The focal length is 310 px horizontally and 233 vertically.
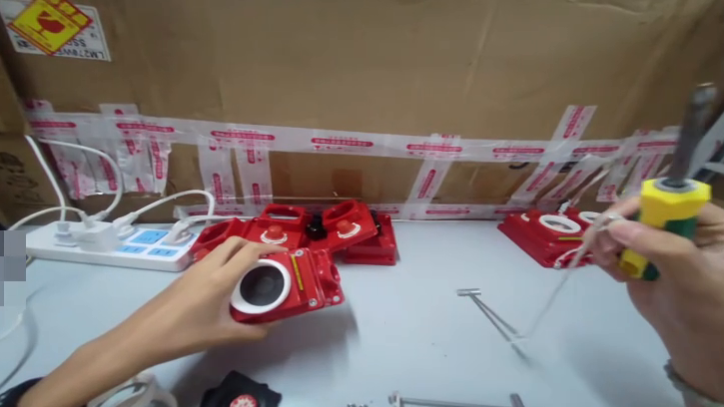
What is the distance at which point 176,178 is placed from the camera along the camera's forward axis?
0.46 metres

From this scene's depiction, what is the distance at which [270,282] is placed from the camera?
269mm

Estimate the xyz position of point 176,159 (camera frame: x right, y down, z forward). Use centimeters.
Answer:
(-26.3, -8.3, 43.7)

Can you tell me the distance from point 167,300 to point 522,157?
0.49 metres

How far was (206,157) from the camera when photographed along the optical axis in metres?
0.43

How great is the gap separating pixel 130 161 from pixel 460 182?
1.643 feet

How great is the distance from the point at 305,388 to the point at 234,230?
24.8 cm

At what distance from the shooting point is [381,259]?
43.9 cm

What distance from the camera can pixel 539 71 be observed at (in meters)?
0.39

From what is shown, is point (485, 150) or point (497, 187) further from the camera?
point (497, 187)

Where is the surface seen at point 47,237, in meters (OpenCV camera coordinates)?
(-0.417, 0.059, 0.415)

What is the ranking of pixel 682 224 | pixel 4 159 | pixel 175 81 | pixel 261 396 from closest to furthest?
pixel 682 224
pixel 261 396
pixel 175 81
pixel 4 159

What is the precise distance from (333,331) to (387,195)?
27.8 cm

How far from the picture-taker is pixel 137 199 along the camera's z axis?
48.1cm

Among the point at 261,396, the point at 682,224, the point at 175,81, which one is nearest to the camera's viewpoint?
the point at 682,224

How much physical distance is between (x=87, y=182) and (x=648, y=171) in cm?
91.5

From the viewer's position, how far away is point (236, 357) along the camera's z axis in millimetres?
297

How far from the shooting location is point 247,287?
0.901 ft

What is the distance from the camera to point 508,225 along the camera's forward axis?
551mm

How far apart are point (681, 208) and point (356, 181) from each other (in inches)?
14.96

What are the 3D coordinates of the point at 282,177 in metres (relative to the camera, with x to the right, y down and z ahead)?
(-0.120, -0.052, 0.470)

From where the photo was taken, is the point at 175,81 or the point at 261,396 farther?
the point at 175,81
